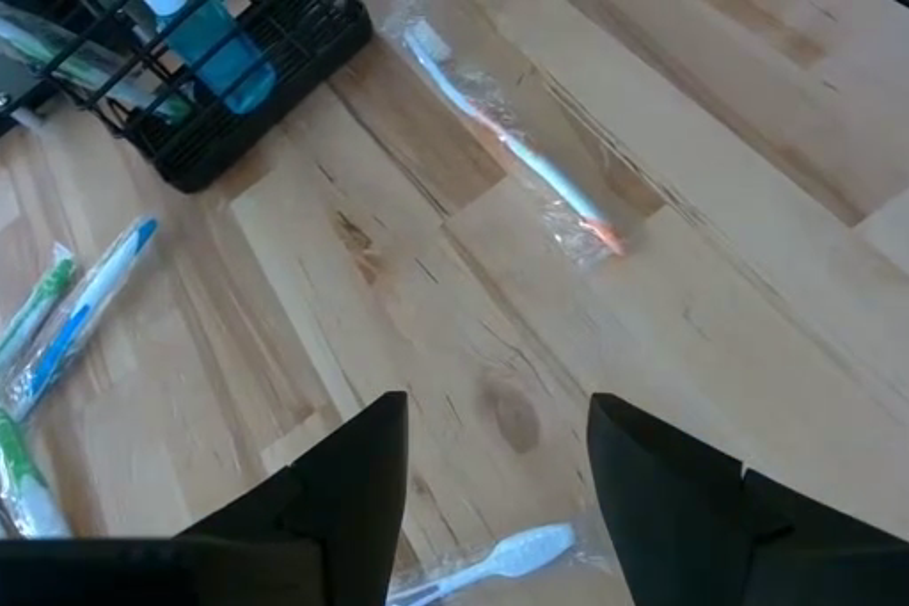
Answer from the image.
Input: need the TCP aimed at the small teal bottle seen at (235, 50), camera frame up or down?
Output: Up.
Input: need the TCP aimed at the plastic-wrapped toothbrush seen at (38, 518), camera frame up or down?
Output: Down.
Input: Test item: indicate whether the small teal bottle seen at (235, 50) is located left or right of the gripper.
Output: Left.
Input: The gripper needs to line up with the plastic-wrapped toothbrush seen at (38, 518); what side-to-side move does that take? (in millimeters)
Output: Left by 219 mm.
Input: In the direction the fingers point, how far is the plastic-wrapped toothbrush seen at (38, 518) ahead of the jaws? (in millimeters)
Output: Around 136 mm.
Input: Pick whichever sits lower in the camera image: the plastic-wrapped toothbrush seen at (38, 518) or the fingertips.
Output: The plastic-wrapped toothbrush seen at (38, 518).
